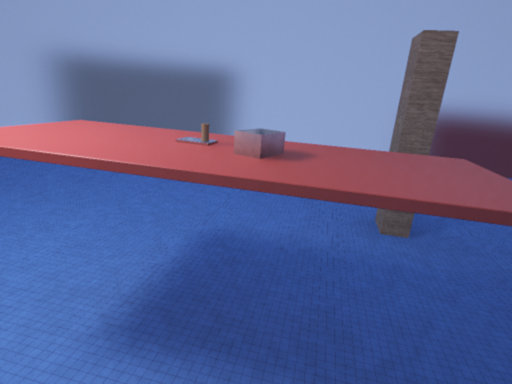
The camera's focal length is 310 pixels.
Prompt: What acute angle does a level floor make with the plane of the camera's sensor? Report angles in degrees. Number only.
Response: 72

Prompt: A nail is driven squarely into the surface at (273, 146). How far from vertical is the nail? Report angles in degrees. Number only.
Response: 90

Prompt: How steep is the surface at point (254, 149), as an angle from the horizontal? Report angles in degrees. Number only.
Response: 90

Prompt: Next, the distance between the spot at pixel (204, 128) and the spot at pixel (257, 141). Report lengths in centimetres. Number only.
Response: 26

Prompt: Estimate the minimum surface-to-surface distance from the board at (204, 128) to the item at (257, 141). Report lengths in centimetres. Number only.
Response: 14

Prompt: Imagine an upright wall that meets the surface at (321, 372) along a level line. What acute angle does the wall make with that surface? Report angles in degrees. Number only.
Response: 90

